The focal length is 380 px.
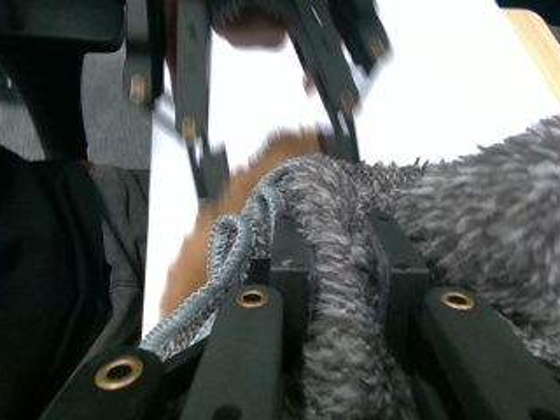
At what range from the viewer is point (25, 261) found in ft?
1.164

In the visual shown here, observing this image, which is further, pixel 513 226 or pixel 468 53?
pixel 468 53

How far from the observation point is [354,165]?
0.511 feet

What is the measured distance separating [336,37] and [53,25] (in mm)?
405

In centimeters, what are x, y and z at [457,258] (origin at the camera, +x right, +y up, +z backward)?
(4.4, -1.2, -9.3)

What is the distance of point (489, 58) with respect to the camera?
514 mm

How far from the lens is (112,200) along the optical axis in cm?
46.9

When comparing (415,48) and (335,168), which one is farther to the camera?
(415,48)

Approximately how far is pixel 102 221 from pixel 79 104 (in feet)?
0.656

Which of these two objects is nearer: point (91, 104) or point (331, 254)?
point (331, 254)

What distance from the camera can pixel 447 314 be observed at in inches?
2.57

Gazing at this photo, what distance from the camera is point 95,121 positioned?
4.063ft

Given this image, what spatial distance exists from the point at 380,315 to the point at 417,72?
1.580 ft

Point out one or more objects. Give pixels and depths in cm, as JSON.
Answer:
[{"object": "grey cloth", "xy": [450, 217], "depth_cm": 9.7}]

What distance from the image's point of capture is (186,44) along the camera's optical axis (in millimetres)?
141

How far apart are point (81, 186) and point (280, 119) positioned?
0.814 feet

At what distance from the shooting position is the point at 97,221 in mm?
441

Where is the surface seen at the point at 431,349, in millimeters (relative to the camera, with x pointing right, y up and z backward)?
(26, -24, -64)
